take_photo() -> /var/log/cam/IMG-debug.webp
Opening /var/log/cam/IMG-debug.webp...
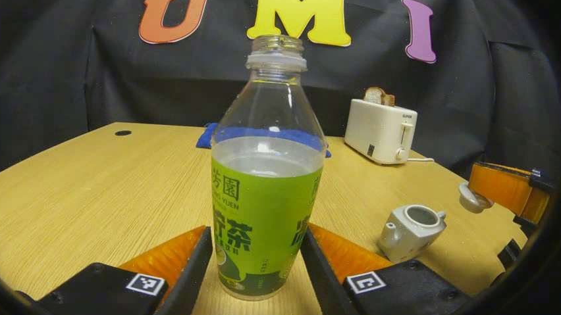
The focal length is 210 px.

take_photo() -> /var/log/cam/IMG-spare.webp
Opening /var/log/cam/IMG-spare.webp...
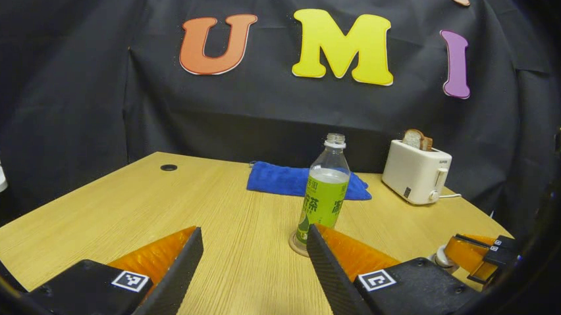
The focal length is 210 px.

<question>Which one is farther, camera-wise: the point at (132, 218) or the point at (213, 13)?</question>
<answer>point at (213, 13)</answer>
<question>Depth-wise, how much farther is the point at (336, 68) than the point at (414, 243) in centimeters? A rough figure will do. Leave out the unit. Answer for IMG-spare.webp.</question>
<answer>28</answer>
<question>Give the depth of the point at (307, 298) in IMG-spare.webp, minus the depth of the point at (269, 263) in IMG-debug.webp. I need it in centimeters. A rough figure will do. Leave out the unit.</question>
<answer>9</answer>
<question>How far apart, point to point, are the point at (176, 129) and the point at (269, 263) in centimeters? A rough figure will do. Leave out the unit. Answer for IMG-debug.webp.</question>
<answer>58</answer>
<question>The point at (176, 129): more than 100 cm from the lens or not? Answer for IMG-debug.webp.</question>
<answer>no</answer>
